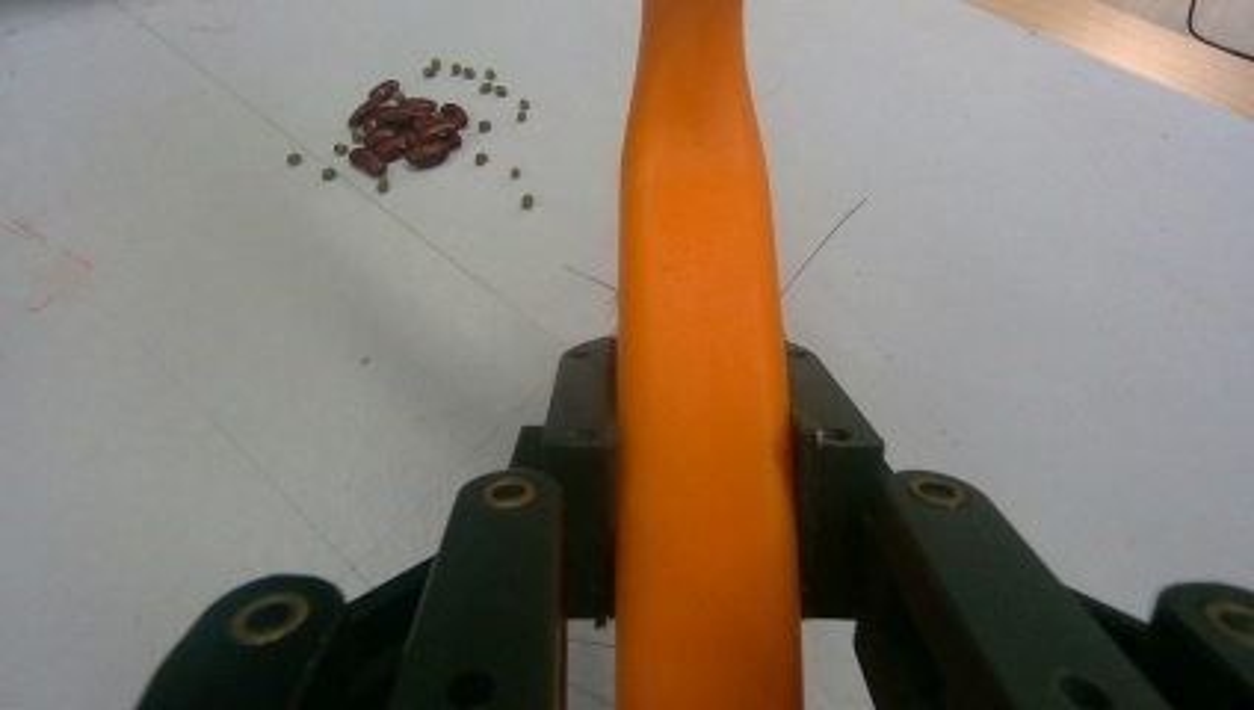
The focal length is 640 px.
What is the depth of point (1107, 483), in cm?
20.5
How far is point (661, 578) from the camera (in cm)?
7.7
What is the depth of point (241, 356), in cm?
21.0
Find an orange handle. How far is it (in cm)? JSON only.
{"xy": [708, 596], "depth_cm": 7.6}
